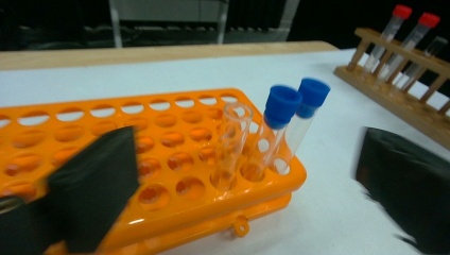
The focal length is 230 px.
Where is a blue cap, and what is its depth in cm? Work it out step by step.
Location: (283, 102)
Edge pixels: (274, 127), (288, 87)
Apparent size = sqrt((288 - 274)**2 + (127 - 87)**2) = 42 px
Actual size ~ 2.2 cm
Depth = focal length * actual size / apparent size = 230 * 2.2 / 42 = 12.0 cm
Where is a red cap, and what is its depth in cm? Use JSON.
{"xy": [429, 19], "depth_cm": 31.4}
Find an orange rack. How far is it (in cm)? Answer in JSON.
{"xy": [178, 209], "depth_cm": 13.3}
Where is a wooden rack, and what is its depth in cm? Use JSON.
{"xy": [429, 119], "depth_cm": 33.8}
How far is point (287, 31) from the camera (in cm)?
264.7
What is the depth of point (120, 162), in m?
0.074
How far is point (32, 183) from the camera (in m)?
0.130
